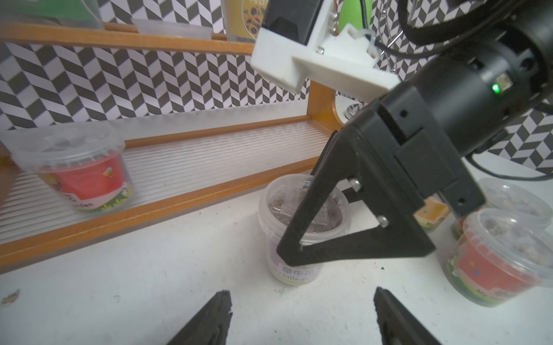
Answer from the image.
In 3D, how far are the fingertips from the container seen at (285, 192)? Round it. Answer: 0.09 m
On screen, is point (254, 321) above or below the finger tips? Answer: below
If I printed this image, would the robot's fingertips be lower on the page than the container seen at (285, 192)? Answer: yes
